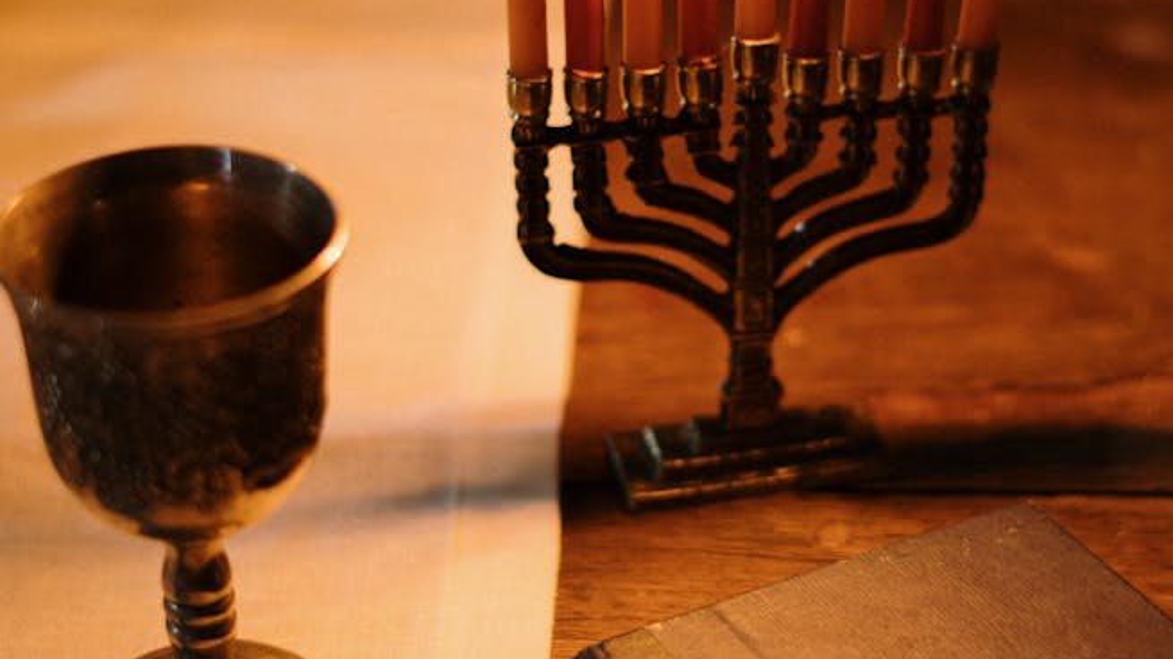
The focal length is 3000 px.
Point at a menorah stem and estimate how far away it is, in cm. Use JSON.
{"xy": [754, 242], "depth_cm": 76.3}
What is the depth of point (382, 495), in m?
0.768
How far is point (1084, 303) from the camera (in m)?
0.862
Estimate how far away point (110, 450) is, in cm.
61.4
